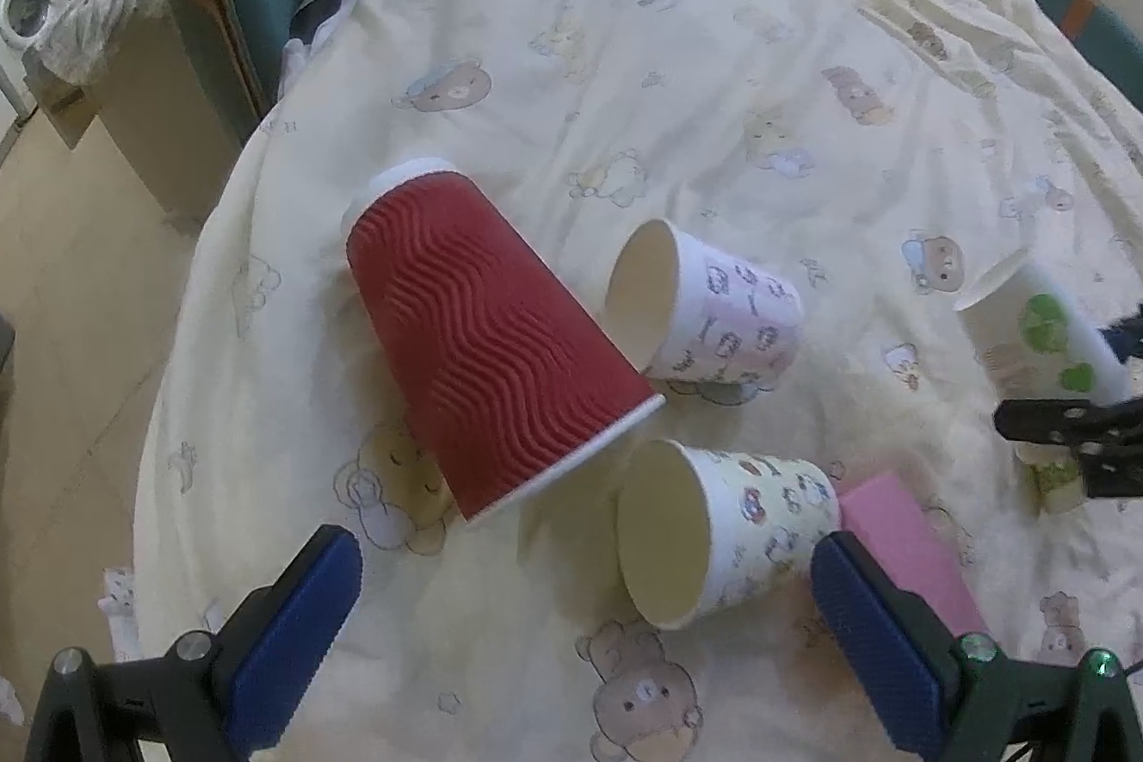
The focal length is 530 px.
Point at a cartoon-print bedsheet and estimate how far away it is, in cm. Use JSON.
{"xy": [779, 48], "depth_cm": 37.0}
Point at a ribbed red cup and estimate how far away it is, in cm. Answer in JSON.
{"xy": [511, 382], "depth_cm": 16.2}
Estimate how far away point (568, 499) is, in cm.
22.3
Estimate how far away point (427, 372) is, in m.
0.170
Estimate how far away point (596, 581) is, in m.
0.210
